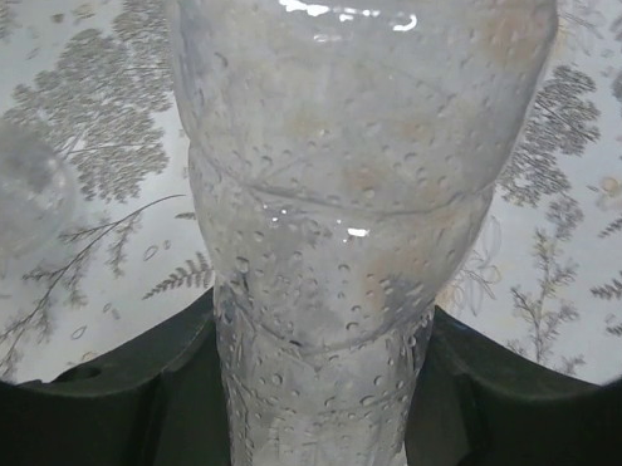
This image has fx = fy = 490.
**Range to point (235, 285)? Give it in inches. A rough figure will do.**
~3 in

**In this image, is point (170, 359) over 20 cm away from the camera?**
No

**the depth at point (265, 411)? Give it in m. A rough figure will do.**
~0.09 m

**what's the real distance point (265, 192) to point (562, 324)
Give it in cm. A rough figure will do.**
~22 cm

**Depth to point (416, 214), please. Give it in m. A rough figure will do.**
~0.07 m

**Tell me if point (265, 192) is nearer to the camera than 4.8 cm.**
No

